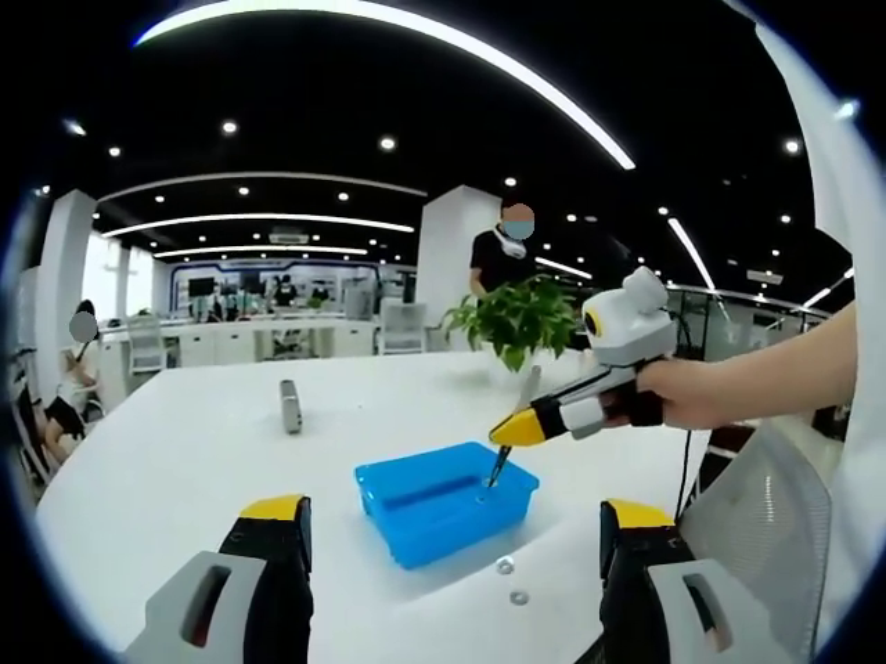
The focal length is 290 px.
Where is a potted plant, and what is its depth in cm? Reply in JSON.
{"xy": [523, 318], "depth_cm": 75.1}
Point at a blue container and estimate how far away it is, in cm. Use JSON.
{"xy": [429, 501], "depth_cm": 31.7}
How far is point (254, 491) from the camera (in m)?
0.270
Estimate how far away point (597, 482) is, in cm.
36.8
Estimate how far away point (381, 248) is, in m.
5.239
